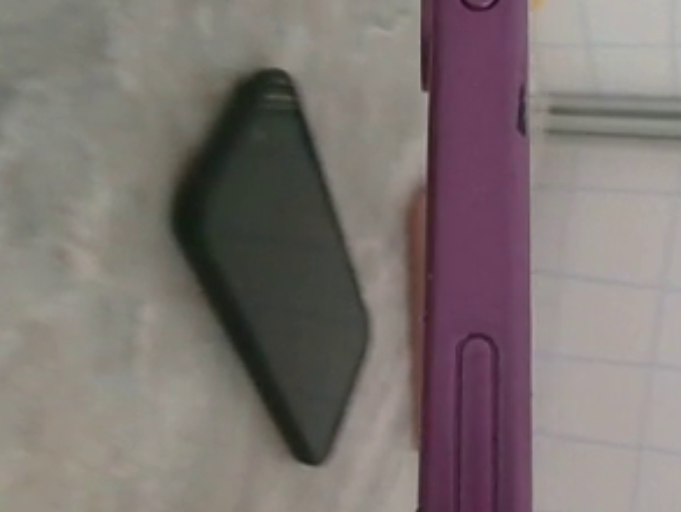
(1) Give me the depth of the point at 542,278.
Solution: 82 centimetres.
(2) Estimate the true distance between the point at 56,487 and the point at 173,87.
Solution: 11 centimetres.
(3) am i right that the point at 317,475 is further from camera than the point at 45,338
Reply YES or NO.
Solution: YES.
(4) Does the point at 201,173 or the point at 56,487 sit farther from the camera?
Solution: The point at 201,173.
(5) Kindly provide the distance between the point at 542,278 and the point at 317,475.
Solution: 48 centimetres.
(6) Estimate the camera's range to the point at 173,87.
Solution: 27 centimetres.
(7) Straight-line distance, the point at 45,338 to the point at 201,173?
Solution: 7 centimetres.
